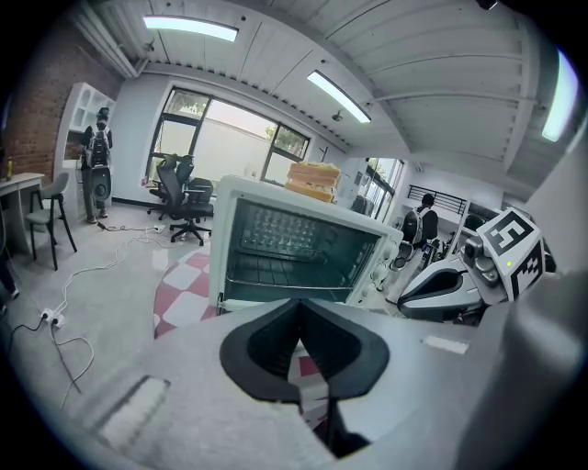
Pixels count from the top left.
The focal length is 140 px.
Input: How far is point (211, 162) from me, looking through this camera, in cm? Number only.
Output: 248.2
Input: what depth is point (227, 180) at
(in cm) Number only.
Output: 17.0
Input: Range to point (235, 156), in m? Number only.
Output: 2.665
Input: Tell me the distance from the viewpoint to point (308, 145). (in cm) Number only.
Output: 322.4
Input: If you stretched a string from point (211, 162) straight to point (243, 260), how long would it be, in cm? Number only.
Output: 304.9
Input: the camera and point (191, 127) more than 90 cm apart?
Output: Yes
